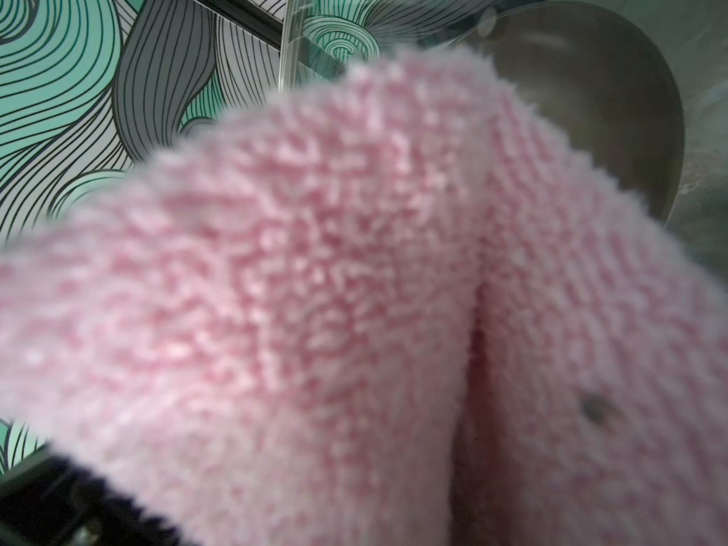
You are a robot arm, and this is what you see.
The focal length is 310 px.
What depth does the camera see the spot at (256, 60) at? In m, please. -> Approx. 0.565m.
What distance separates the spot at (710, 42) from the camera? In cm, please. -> Approx. 25.4cm.
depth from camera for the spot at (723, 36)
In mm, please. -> Approx. 249mm.
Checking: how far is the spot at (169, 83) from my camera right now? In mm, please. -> Approx. 484mm.
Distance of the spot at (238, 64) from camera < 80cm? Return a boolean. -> True
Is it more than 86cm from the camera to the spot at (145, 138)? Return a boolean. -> False
